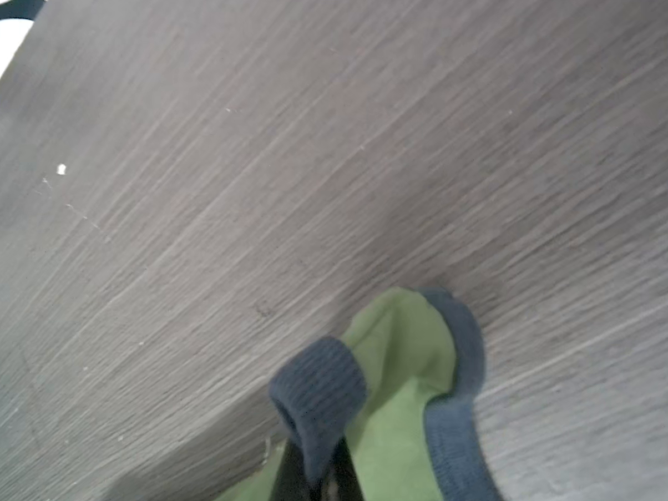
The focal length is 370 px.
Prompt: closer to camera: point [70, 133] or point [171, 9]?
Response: Point [171, 9]

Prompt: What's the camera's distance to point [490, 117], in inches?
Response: 5.3 inches

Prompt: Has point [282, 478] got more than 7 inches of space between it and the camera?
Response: No

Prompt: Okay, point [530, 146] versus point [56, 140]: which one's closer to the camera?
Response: Point [530, 146]

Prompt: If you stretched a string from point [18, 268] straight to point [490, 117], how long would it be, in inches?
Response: 12.8 inches

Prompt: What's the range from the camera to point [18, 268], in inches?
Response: 10.6 inches

